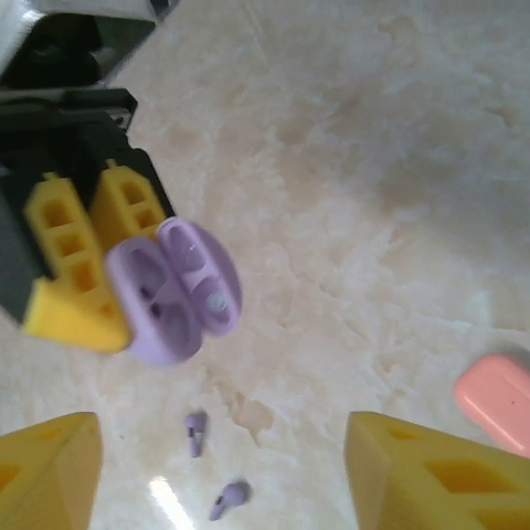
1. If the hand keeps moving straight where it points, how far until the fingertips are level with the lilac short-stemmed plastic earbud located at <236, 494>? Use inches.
5.7 in
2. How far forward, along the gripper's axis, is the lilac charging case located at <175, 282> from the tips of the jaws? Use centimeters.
7.4 cm
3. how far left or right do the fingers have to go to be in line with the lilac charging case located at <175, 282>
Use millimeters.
left by 17 mm
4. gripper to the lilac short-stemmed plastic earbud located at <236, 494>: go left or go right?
right
